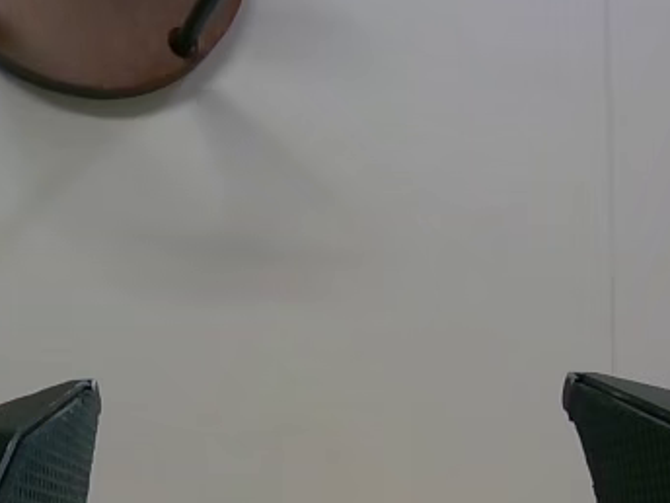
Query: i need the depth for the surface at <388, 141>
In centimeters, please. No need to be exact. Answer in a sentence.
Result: The surface at <388, 141> has a depth from the camera of 29 centimetres.
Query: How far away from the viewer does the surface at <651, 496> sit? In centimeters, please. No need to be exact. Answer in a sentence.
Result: In this image, the depth of the surface at <651, 496> is roughly 9 centimetres.
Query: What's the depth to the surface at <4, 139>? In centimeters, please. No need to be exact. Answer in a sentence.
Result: From where the picture was taken, the surface at <4, 139> is about 23 centimetres away.
